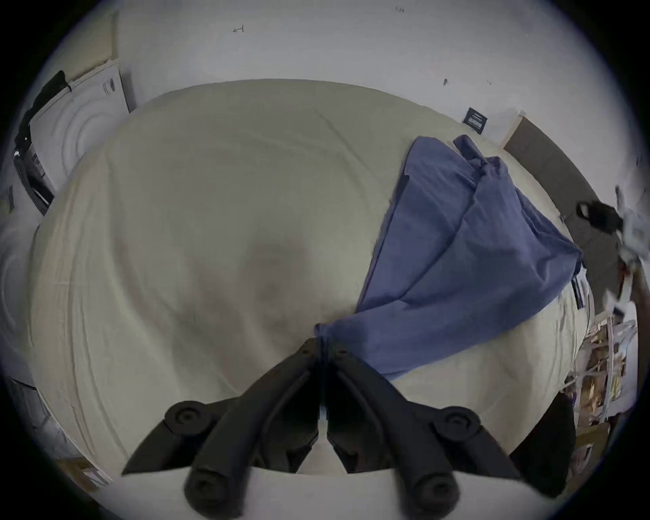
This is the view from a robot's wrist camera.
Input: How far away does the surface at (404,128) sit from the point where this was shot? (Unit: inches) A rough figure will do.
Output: It's roughly 13 in from the lens.
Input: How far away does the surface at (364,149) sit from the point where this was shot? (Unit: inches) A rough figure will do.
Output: It's roughly 9 in from the lens.
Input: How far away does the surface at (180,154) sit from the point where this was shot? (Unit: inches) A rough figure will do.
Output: It's roughly 7 in from the lens.
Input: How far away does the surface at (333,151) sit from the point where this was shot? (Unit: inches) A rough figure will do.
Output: It's roughly 9 in from the lens.
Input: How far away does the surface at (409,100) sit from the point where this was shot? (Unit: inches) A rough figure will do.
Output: It's roughly 25 in from the lens.
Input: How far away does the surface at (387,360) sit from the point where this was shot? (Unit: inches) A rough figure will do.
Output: It's roughly 6 in from the lens.
